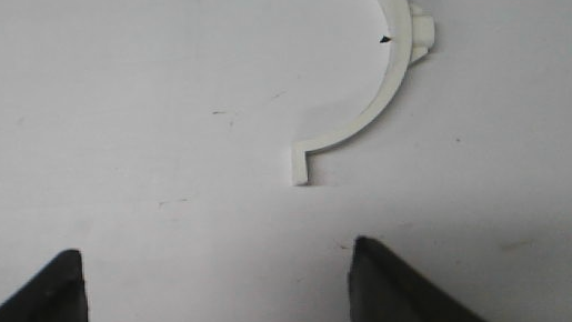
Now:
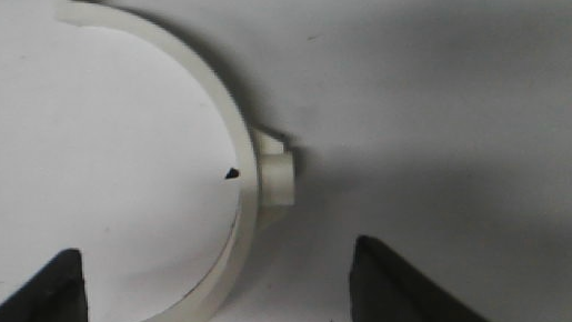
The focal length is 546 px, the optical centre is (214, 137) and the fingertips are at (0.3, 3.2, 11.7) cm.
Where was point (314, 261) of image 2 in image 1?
[444, 96]
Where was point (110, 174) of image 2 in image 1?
[302, 42]
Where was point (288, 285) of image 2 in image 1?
[425, 114]
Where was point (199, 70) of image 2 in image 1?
out of view
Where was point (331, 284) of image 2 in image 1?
[456, 112]
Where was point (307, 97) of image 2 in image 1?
out of view
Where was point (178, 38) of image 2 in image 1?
out of view
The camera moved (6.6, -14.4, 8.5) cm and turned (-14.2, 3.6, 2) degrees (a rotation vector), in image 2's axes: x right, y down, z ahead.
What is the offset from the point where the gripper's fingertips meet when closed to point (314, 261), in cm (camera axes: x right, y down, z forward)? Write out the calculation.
Same point in image 1: (444, 96)
Lens distortion: small
Without the rotation = (444, 96) rotated by (14.2, -3.6, -2) degrees = (411, -51)
Disparity in y = -51 - 261 = -312 px
Pixels from centre = -51 - 137 = -188 px
Depth = (focal length × move down - pixels from centre × move ahead) / disparity = (546 × (-14.4) - (-188) × 8.5) / (-312) = (-7862.4 - (-1598)) / (-312) = -6264.4 / (-312) = 20.1 cm
Right of the camera = (x - centre x) × depth / focal length = (314 - 214) × 20.1 / 546 = 3.7 cm
Down from the camera = (y - centre y) × depth / focal length = (261 - 137) × 20.1 / 546 = 4.6 cm
Offset = (right, down, depth) - fingertips = (3.7, 4.6, 20.1) - (0.3, 3.2, 11.7) = (3.4, 1.4, 8.4) cm
Would closing now pinch that exact spot? no
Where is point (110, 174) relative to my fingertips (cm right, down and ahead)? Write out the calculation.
Same point in image 1: (302, 42)
Lens distortion: small
Without the rotation = (302, 42) rotated by (14.2, -3.6, -2) degrees = (266, -108)
Disparity in y = -108 - 174 = -282 px
Pixels from centre = -108 - 137 = -245 px
Depth = (focal length × move down - pixels from centre × move ahead) / disparity = (546 × (-14.4) - (-245) × 8.5) / (-282) = (-7862.4 - (-2082.5)) / (-282) = -5779.9 / (-282) = 20.5 cm
Right of the camera = (x - centre x) × depth / focal length = (110 - 214) × 20.5 / 546 = -3.9 cm
Down from the camera = (y - centre y) × depth / focal length = (174 - 137) × 20.5 / 546 = 1.4 cm
Offset = (right, down, depth) - fingertips = (-3.9, 1.4, 20.5) - (0.3, 3.2, 11.7) = (-4.2, -1.8, 8.8) cm
Would closing now pinch that exact spot? no
